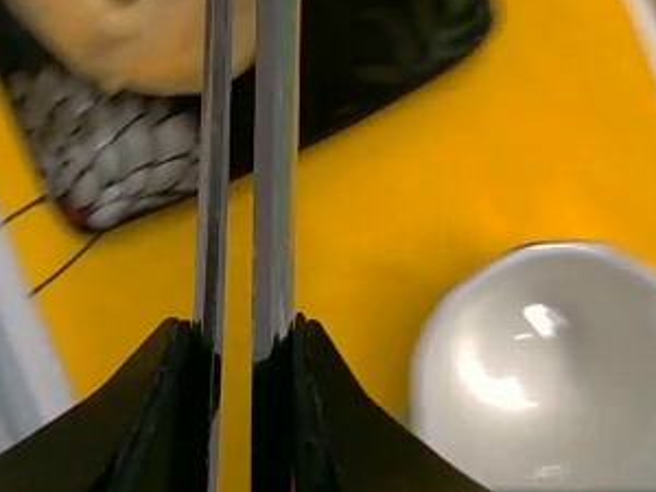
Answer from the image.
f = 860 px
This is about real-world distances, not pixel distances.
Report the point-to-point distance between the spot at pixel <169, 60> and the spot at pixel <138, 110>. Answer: 5.4 cm
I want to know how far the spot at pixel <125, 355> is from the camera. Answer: 36.2 cm
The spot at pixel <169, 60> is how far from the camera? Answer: 30.4 cm
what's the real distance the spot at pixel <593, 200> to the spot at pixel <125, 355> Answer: 20.1 cm
